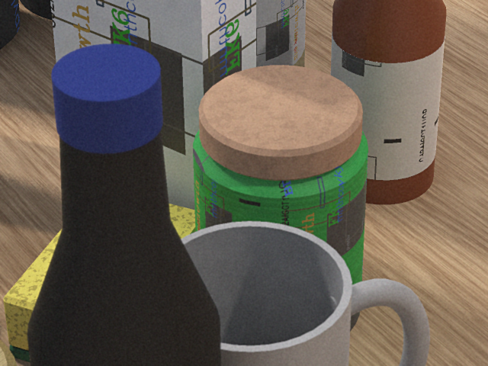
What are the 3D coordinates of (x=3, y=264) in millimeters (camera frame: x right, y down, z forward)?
(-113, 38, 728)

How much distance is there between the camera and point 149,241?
0.45 metres

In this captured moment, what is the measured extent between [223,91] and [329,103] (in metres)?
0.04

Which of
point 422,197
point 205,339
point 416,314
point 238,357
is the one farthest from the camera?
point 422,197

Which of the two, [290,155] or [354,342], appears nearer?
[290,155]

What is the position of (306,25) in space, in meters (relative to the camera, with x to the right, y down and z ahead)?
(0.037, -0.092, 0.904)

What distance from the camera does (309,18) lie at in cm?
91.0

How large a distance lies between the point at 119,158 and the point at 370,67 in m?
0.31

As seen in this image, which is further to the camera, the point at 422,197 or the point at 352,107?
the point at 422,197

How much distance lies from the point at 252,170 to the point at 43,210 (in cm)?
18.1

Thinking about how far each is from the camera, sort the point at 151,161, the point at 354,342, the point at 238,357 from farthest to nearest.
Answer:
1. the point at 354,342
2. the point at 238,357
3. the point at 151,161

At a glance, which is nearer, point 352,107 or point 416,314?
point 416,314

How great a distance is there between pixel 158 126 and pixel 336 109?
20.7cm

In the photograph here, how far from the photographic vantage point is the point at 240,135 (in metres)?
0.61

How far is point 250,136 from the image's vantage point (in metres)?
0.61

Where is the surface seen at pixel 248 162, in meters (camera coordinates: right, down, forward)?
(0.002, -0.008, 0.612)

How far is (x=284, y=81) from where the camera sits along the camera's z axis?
25.47 inches

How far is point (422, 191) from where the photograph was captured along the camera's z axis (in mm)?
768

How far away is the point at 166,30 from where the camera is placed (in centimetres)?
66.5

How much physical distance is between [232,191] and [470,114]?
245 mm

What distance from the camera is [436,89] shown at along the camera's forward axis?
739 mm

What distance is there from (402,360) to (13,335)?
0.17 metres

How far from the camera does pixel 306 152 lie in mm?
608
